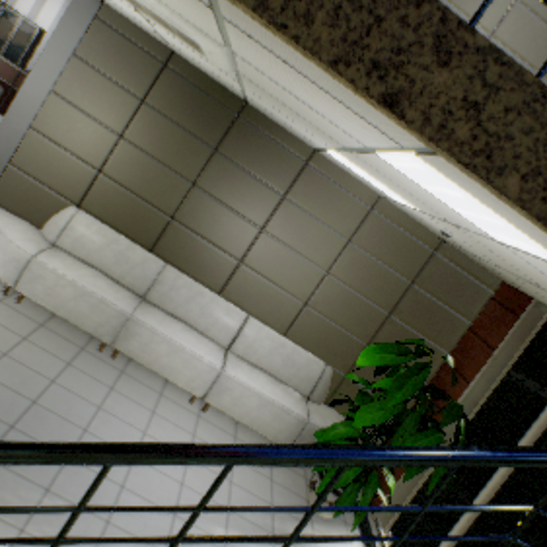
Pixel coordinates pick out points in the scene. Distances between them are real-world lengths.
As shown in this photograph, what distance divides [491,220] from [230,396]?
15.8 feet

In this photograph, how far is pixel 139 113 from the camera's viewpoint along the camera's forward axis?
24.8ft

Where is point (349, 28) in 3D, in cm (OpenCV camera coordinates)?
(20, -63, 161)

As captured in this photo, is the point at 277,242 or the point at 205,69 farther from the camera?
the point at 277,242

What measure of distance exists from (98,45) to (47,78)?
2.30ft

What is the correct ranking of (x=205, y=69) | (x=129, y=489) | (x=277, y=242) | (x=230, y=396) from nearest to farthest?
(x=129, y=489), (x=205, y=69), (x=230, y=396), (x=277, y=242)

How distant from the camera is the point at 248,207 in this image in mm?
7787

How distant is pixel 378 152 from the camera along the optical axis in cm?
361

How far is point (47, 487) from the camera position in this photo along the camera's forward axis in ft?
15.4

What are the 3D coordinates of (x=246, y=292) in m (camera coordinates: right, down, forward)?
(-0.32, 0.25, 7.99)

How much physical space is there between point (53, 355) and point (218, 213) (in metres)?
2.57

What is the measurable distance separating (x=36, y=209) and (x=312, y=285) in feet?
11.5

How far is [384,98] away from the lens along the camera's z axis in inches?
64.8

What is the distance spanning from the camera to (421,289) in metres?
8.02

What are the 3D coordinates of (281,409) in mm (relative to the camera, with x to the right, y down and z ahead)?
(121, 1617, 7377)

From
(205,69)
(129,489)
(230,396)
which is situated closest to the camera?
(129,489)

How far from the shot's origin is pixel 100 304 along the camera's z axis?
7.10 meters

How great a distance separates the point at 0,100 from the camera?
15.8 meters

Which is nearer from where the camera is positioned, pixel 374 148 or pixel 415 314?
pixel 374 148

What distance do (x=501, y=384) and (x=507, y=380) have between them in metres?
0.10

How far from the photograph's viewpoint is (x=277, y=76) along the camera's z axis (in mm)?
3324

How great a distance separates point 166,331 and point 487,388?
3799mm

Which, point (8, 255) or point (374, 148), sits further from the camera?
point (8, 255)
